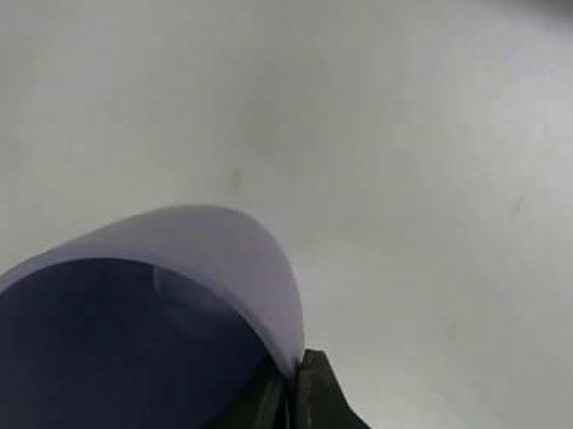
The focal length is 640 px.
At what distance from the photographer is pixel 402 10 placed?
0.305 metres

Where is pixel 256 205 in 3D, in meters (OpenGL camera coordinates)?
(-0.014, 0.004, -0.314)

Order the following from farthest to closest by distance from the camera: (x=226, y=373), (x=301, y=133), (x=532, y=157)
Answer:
(x=301, y=133), (x=532, y=157), (x=226, y=373)

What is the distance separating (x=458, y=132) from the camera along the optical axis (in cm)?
29.7

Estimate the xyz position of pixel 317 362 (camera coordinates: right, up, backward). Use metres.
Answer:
(0.007, -0.031, -0.132)

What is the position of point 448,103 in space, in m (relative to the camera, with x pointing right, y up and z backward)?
(0.076, 0.051, -0.299)

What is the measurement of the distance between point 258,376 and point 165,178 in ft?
0.708

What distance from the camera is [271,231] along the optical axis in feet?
1.021

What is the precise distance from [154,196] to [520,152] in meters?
0.179

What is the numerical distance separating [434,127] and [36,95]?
7.99 inches

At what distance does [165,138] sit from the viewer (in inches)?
12.79

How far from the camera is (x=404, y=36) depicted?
304mm

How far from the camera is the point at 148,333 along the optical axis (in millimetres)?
198

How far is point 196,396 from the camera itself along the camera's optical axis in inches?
7.42

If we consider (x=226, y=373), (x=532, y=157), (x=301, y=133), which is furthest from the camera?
(x=301, y=133)

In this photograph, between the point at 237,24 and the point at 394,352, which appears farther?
the point at 237,24

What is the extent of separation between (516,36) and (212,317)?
19.3 cm

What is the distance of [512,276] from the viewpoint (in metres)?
0.289

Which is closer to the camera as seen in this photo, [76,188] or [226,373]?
[226,373]

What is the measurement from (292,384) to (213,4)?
0.804 feet

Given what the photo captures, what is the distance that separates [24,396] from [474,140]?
22.3 cm

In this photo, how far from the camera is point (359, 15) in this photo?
30.8 cm

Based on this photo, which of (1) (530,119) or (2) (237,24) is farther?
(2) (237,24)
